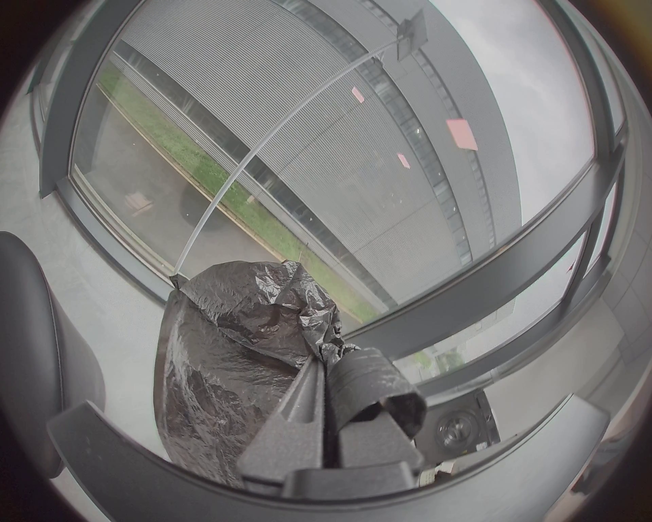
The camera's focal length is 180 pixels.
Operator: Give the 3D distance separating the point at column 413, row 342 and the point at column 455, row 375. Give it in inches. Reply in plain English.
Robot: Around 53.2 inches.
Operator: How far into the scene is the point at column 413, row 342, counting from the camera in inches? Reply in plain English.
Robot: Maybe 21.1 inches.
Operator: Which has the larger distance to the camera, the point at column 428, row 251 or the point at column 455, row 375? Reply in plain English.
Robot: The point at column 455, row 375 is further.
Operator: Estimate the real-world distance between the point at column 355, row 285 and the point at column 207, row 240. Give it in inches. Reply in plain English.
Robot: approx 21.0 inches
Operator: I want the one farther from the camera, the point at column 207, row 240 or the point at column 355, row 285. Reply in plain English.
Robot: The point at column 355, row 285 is the more distant one.
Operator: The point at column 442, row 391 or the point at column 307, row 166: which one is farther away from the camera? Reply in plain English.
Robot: It would be the point at column 442, row 391.
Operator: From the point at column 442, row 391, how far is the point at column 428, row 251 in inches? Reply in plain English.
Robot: 61.9 inches
